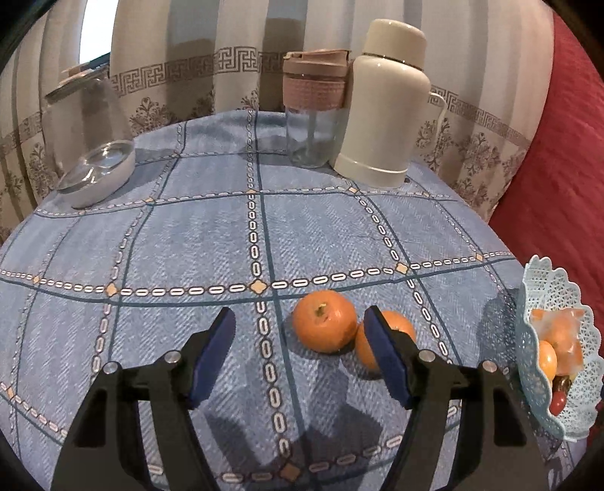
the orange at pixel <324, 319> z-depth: 12.4 cm
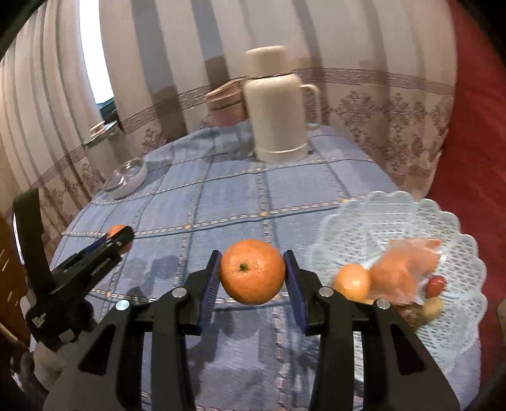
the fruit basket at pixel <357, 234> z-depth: 20.5 cm
